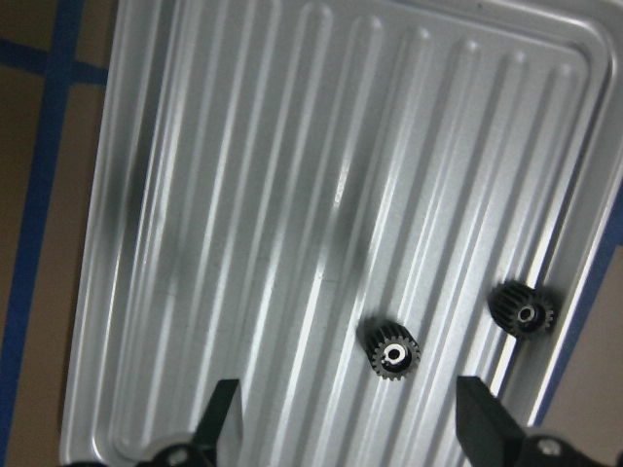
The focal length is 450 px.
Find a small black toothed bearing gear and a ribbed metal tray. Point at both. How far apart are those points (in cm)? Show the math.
Small black toothed bearing gear: at (522, 310), depth ~ 19.1 cm
Ribbed metal tray: at (318, 165), depth ~ 18.6 cm
Offset across the image ~ 10.5 cm
Depth offset = 19.1 - 18.6 = 0.5 cm
Distance = sqrt(offset across the image**2 + depth offset**2) = sqrt(10.5**2 + 0.5**2) = 10.5 cm
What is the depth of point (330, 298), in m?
0.20
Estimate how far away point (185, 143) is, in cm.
18.4
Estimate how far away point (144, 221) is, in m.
0.19
